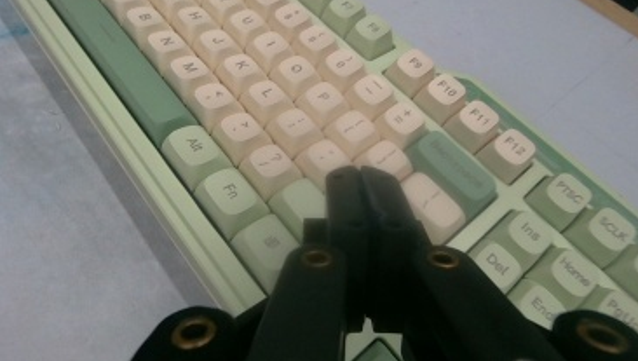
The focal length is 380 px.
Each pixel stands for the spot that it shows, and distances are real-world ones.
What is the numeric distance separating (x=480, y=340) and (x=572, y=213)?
0.114 meters

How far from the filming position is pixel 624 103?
25.2 cm

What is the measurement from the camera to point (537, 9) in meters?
0.302

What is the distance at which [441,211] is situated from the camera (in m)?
0.136

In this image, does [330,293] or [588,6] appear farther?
[588,6]

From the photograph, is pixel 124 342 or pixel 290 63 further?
pixel 290 63

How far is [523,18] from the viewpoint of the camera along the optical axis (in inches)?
11.48

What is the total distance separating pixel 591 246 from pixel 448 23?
18.9cm

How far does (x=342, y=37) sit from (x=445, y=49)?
0.097 meters

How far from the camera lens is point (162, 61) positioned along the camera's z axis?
16.1cm

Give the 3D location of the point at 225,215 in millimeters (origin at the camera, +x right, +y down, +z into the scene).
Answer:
(-31, 12, 126)

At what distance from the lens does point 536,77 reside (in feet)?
0.822

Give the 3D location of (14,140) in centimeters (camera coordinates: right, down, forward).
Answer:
(-12.6, -1.7, 15.9)

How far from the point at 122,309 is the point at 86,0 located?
0.137 metres

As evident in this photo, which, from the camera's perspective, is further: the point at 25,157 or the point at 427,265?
the point at 25,157

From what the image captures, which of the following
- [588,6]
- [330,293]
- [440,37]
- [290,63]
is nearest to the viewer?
[330,293]

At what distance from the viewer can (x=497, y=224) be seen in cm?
14.3

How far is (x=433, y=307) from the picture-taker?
62 mm

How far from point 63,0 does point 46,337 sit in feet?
0.465

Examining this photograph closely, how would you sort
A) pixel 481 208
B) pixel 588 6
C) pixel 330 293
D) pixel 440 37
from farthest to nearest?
pixel 588 6 > pixel 440 37 > pixel 481 208 > pixel 330 293

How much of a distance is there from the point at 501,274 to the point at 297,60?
0.390ft

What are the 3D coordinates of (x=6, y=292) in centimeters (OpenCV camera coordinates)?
(-10.5, 3.7, 12.7)

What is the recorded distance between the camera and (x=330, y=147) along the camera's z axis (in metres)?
0.146
